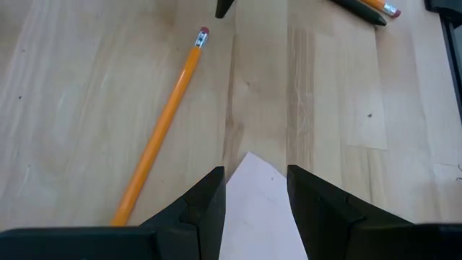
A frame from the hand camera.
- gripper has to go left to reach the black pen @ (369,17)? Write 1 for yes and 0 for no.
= 0
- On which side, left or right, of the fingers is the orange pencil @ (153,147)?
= left
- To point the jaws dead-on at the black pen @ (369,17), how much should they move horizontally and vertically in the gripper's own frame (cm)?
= right 11.7 / up 8.3
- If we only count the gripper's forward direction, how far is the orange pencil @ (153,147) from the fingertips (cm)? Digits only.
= 3.2
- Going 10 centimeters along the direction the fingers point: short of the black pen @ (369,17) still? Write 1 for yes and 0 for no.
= 1
